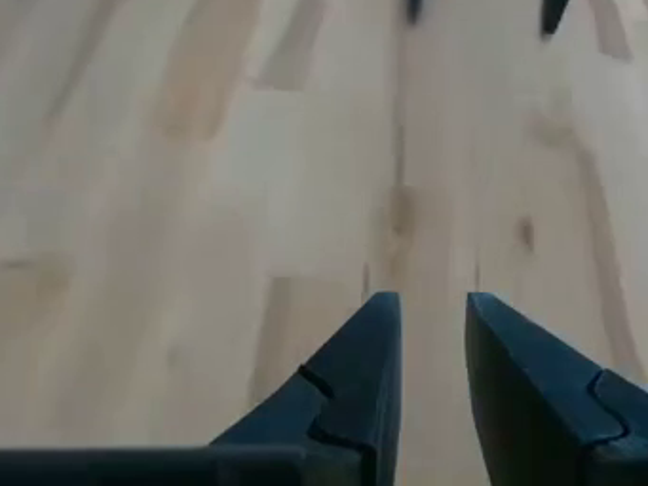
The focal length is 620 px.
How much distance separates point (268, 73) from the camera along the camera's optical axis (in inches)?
15.01

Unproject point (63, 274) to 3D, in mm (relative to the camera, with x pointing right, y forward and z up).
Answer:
(-117, 293, -14)

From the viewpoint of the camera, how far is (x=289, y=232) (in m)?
0.312

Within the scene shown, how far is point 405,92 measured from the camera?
1.241 ft

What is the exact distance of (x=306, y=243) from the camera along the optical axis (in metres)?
0.309

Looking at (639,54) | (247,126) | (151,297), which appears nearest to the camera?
(151,297)

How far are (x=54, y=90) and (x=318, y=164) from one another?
0.156 meters

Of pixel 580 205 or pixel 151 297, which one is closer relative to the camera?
pixel 151 297

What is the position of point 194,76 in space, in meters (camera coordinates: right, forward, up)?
(-0.076, 0.375, 0.099)

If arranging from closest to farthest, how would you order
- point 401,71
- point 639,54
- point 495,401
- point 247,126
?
point 495,401, point 247,126, point 401,71, point 639,54

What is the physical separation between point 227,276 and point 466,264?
0.383ft

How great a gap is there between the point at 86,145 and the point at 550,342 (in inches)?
12.09

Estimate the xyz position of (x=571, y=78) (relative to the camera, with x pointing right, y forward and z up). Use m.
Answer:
(0.165, 0.396, 0.110)

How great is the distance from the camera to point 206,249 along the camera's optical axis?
30.4 centimetres

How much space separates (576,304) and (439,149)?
4.60 inches

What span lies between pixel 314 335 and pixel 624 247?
17.2 centimetres

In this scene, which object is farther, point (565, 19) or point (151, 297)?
point (565, 19)

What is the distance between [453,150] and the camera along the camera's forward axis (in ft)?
1.152

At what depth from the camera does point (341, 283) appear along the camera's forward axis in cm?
29.7

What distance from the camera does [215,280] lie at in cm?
29.5

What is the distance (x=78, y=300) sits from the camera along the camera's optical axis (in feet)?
0.938

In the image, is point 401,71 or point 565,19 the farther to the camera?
point 565,19

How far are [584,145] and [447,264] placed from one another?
13.1cm
